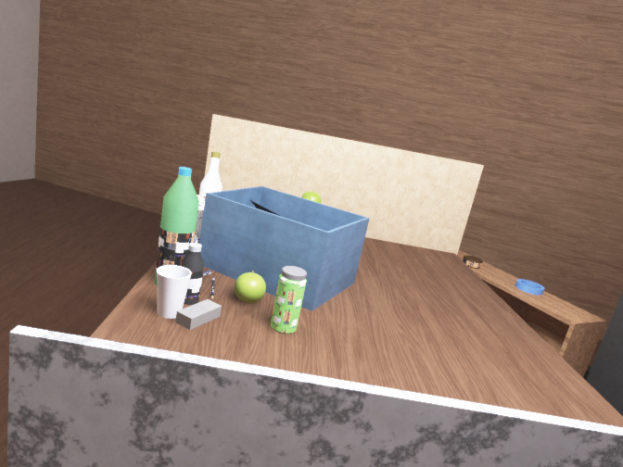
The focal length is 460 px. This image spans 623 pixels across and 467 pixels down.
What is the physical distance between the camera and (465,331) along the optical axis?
1.310 meters

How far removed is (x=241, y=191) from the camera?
1477 mm

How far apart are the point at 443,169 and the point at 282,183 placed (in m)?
0.692

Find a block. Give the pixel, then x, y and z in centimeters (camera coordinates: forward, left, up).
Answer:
(197, 314), at (102.6, 25.4, -18.1)

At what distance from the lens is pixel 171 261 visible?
115.8cm

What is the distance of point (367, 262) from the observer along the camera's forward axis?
5.683 feet

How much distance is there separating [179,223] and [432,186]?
1246mm

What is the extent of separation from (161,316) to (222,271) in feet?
1.074

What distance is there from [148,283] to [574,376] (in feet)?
3.597

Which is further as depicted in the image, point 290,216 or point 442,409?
point 290,216

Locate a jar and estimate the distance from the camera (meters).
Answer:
(288, 299), 1.053 meters

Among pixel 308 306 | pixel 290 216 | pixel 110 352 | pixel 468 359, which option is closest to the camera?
pixel 110 352

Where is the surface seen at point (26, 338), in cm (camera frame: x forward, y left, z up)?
(62.9, 39.7, -14.6)

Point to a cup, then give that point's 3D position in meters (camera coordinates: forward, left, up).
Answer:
(171, 289), at (1.013, 0.309, -0.124)

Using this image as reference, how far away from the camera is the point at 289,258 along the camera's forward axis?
123.7 cm

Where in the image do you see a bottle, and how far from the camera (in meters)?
(196,270), 1.103 meters

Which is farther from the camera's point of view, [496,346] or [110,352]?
[496,346]

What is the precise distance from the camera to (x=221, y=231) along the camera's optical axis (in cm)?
132.8

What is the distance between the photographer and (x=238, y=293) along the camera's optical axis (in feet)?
3.844

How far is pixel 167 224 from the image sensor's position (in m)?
1.136

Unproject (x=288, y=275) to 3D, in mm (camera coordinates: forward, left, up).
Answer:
(1042, 52, -95)
